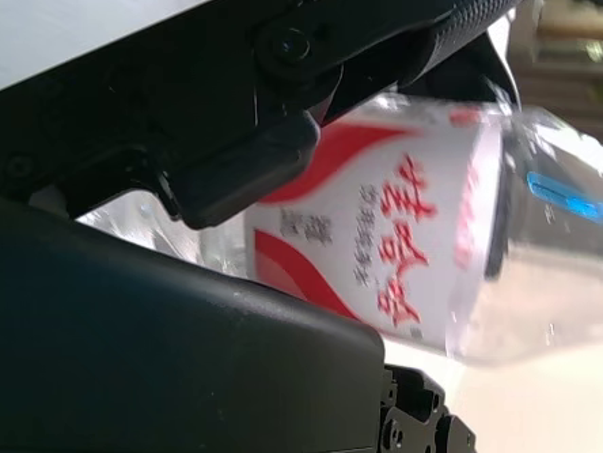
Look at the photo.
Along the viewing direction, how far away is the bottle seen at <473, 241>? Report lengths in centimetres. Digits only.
10.0
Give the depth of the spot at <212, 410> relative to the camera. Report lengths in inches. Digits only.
2.5
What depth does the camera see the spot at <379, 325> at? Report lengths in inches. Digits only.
4.5
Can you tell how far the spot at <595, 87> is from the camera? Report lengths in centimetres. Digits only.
135.8
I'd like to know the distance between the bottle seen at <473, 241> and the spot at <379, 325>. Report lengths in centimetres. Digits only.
2.8
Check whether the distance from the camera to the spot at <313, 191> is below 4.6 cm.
no
